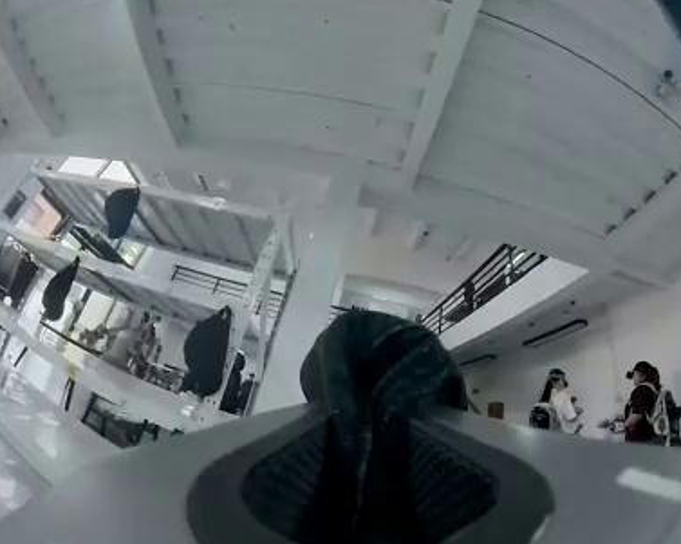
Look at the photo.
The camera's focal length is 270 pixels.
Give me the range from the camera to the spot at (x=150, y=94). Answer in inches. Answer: It's about 60.6 inches away.
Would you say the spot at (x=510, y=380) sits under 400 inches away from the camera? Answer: yes
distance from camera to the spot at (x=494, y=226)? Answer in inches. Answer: About 75.0 inches from the camera.
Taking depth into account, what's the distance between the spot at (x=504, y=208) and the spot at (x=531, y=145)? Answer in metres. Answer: 0.585 metres or so.
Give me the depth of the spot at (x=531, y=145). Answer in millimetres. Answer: That's 1478 millimetres.
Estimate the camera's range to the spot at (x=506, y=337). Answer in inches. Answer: 163.2 inches, roughly.
